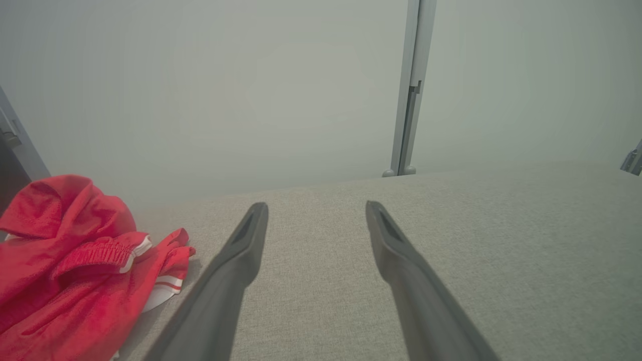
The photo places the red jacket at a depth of 20.8 cm.
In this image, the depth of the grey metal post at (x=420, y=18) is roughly 60.1 cm.
